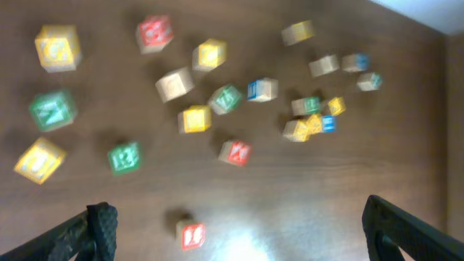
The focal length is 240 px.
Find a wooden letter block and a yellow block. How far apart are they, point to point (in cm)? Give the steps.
Wooden letter block: at (175, 84), depth ≈ 32.4 cm
Yellow block: at (197, 115), depth ≈ 33.9 cm
Gap across the image ≈ 5.1 cm
Depth gap = 33.9 - 32.4 = 1.5 cm
Distance = sqrt(gap across the image^2 + depth gap^2) = sqrt(5.1^2 + 1.5^2) = 5.3 cm
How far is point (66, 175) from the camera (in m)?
0.291
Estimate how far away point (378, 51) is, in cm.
59.7
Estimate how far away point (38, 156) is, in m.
0.253
